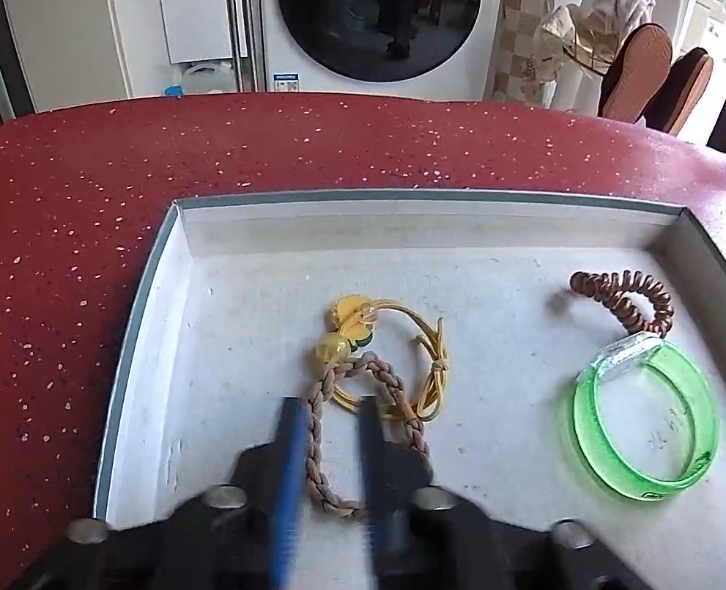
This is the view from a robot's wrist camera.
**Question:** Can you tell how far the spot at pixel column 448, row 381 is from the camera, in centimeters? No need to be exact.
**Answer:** 18cm

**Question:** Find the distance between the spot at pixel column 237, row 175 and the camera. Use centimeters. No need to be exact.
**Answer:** 26cm

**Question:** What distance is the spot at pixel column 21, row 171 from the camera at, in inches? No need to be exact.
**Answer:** 11in

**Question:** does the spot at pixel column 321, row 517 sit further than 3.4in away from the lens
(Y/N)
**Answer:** Y

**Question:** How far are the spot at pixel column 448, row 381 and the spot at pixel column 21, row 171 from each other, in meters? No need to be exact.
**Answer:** 0.34m

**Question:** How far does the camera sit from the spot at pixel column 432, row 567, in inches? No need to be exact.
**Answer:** 3in

